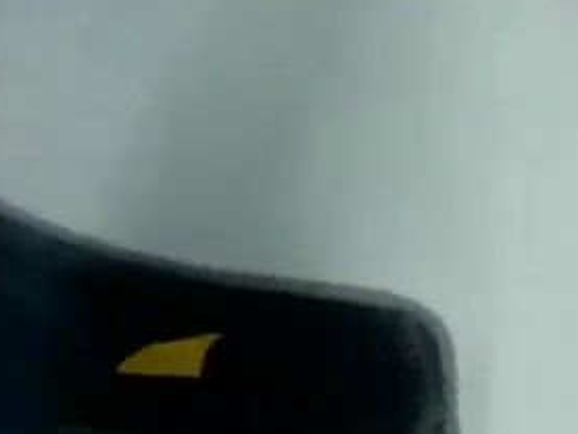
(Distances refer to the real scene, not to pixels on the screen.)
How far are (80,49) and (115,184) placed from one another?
10.6 cm

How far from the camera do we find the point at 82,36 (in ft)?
0.845

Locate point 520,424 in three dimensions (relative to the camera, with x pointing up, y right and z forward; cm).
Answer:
(-10.3, 9.9, 17.1)

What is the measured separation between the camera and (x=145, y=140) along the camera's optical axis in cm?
22.9

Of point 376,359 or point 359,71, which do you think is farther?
point 359,71

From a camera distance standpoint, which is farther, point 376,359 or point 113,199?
point 113,199

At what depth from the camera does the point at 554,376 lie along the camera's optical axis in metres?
0.179

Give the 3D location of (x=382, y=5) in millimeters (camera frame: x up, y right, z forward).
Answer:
(144, 59, 271)

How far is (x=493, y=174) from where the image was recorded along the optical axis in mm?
222

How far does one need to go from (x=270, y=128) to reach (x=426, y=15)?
5.54 inches

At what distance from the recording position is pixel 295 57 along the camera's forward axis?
25.1 centimetres

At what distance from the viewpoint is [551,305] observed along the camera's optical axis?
19.3 centimetres

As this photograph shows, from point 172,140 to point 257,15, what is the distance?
10.3cm

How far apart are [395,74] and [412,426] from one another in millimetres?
193

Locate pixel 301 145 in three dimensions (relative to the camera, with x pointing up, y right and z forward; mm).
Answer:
(37, 6, 228)

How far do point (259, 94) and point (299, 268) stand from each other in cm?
10.0

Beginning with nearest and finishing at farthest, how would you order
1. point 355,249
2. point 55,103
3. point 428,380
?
point 428,380, point 355,249, point 55,103

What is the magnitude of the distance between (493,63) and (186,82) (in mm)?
195

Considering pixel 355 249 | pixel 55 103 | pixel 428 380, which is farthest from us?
pixel 55 103

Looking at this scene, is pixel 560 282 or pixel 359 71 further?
pixel 359 71

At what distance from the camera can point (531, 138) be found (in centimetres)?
23.1

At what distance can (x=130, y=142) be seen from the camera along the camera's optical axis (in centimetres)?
22.8

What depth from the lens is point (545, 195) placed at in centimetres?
21.6
